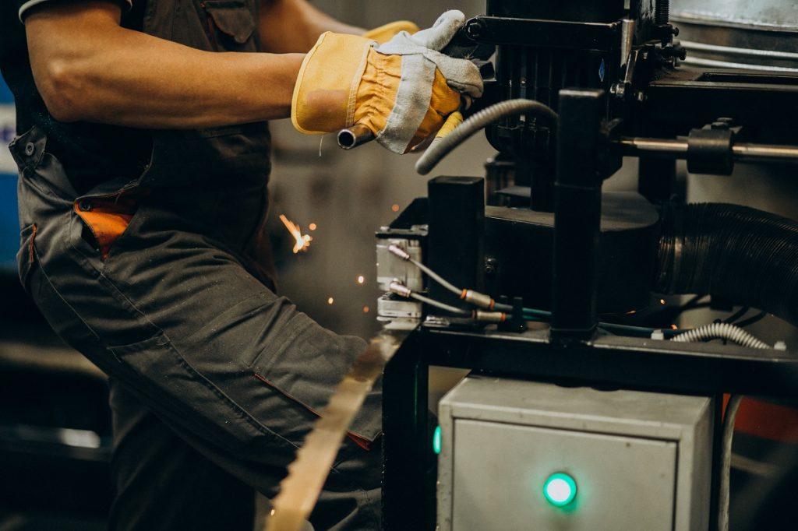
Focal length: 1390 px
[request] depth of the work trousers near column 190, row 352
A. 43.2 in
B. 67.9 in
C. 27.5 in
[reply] B
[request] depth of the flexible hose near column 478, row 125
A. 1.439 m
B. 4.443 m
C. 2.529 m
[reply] A
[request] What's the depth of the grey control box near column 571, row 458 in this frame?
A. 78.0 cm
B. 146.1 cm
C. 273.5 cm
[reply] B
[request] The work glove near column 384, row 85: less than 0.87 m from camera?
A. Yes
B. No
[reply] B
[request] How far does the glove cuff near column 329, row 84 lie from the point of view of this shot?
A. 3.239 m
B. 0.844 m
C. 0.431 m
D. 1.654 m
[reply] D
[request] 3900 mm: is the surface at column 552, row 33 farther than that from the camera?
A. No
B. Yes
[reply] A
